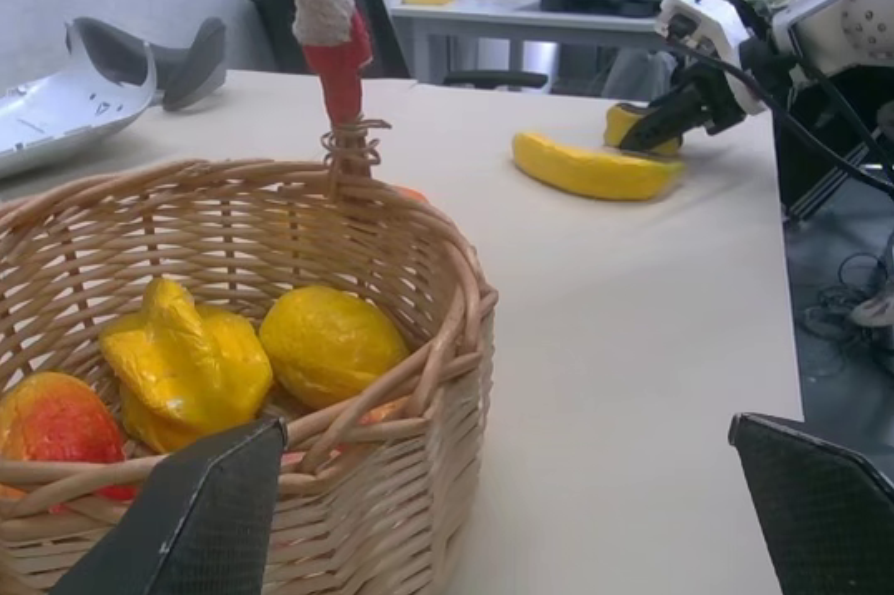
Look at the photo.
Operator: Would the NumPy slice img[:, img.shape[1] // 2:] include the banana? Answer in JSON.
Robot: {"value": "yes"}
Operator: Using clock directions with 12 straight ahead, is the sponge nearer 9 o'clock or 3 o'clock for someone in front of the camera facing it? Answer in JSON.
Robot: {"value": "9 o'clock"}
